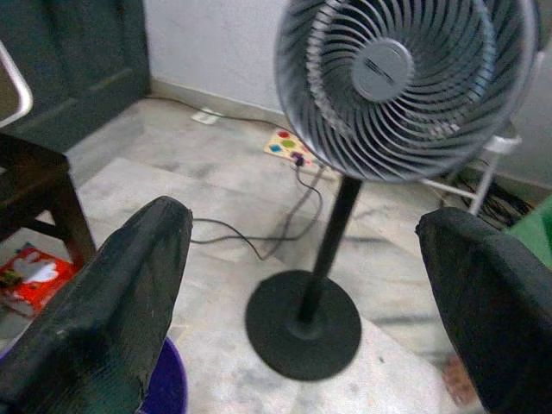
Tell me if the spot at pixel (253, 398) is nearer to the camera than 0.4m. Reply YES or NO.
NO.
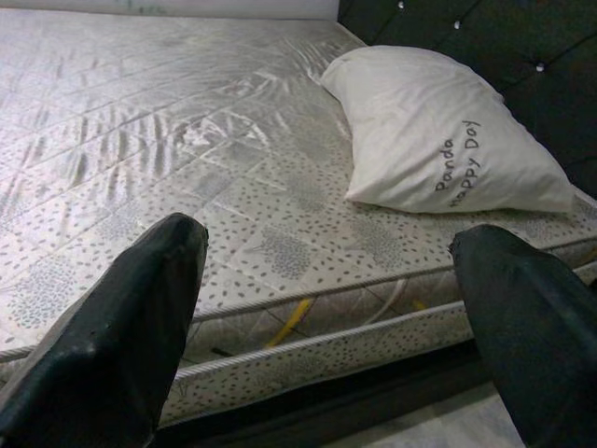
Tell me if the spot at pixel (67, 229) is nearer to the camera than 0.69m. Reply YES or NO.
YES.
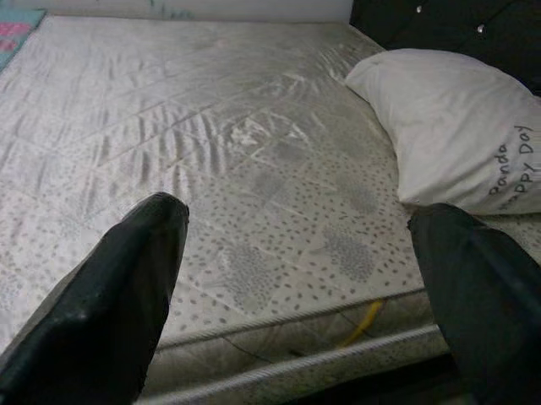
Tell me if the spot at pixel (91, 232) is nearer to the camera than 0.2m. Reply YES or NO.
NO.
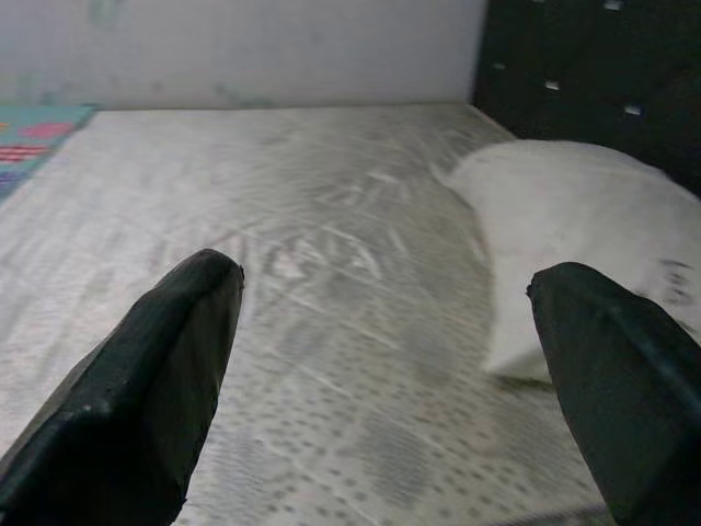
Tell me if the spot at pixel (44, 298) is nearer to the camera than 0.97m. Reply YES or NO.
YES.
